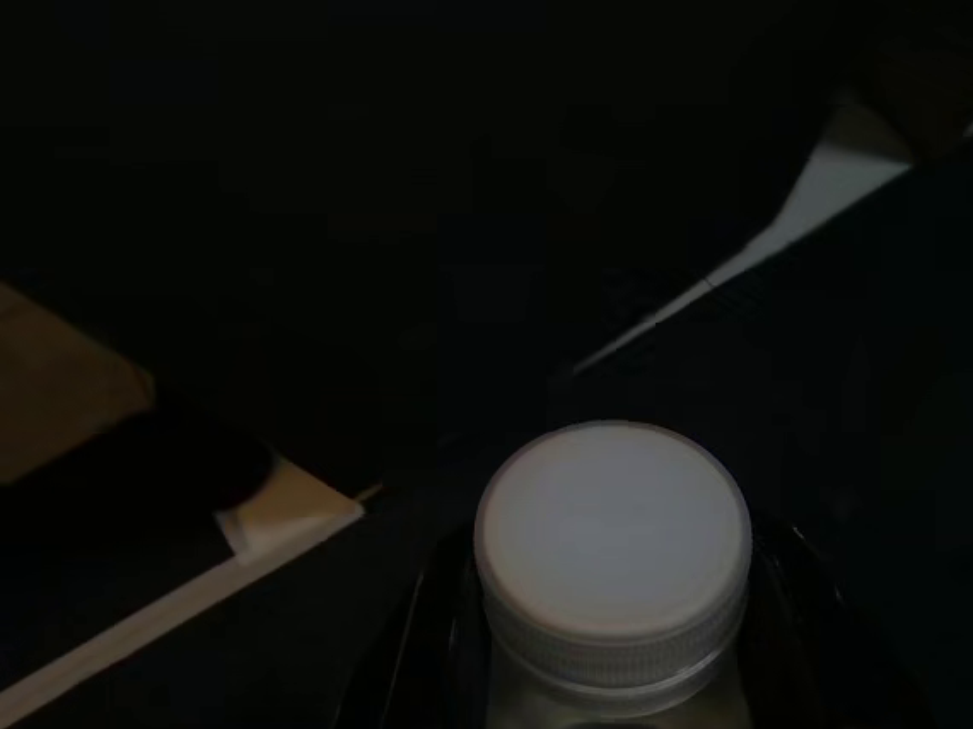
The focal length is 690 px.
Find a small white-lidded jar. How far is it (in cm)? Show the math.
Location: (611, 531)
Edge pixels: (489, 619), (742, 617)
Span in pixels = √((742 - 489)² + (619 - 617)²) = 253 px
True span ≈ 3.0 cm
Distance from the camera = focal length × true span / span in pixels = 690 × 3.0 / 253 = 8.2 cm
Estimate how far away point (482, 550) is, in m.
0.084
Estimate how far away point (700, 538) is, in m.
0.084
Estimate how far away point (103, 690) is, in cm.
60.0
